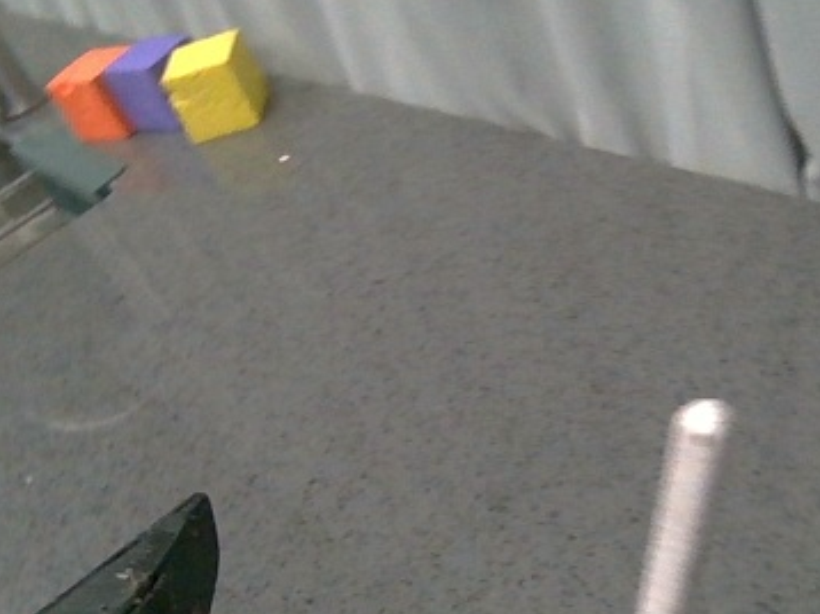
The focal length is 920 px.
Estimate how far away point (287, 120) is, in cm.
75.4
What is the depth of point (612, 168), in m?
0.568
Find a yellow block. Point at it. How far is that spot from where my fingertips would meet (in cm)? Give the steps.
Where the fingertips would meet: pixel (576, 520), depth ≈ 10.0 cm
Yellow block: pixel (216, 85), depth ≈ 73.1 cm
Forward = object depth - fingertip depth = 73.1 - 10.0 = 63.1 cm
Right of the fingertips ≈ -24.0 cm
Down from the fingertips ≈ -20.7 cm
Straight-line distance = √(forward² + right² + down²) = √(63.1² + (-24.0)² + (-20.7)²) = 70.6 cm
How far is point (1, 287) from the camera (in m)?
0.685
